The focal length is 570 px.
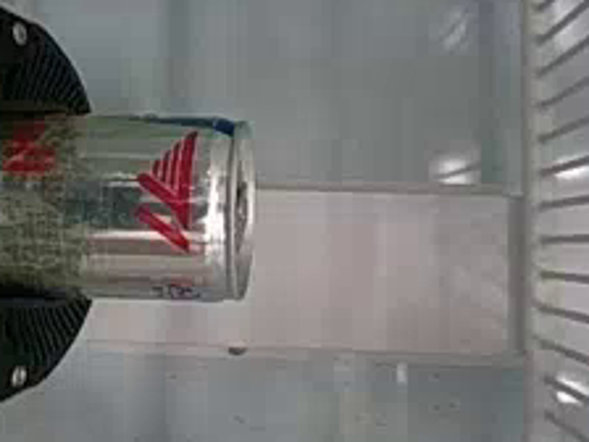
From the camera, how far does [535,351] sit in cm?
28.6

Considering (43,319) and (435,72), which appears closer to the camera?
(43,319)

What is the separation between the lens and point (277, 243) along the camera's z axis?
11.81 inches

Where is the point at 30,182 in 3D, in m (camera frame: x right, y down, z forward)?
(-0.069, -0.010, 0.145)

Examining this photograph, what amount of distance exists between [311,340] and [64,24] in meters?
0.220

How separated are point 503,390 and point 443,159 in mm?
127

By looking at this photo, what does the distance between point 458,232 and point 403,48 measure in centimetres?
10.5

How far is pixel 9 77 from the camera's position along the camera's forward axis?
142 millimetres

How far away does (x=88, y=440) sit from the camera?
308 millimetres

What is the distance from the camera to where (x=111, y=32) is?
31.2cm

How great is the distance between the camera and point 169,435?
1.011 feet

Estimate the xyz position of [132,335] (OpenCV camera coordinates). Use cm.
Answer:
(-8.5, 6.0, 29.9)

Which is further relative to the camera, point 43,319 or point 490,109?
point 490,109

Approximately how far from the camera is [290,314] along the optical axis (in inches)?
11.87

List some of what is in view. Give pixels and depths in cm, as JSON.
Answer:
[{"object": "silver-and-blue metal can", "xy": [156, 209], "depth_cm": 14.5}]

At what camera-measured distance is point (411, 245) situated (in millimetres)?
301

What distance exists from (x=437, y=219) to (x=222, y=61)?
14.5 centimetres
